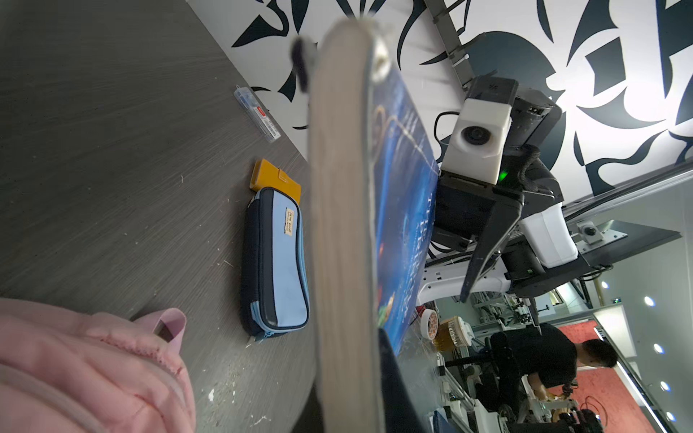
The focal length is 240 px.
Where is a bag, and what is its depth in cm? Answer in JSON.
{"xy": [275, 302], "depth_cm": 35.2}
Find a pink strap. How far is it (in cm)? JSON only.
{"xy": [171, 316], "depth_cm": 27.2}
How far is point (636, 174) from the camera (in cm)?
63.7
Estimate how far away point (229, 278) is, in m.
0.359
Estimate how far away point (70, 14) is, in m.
0.324
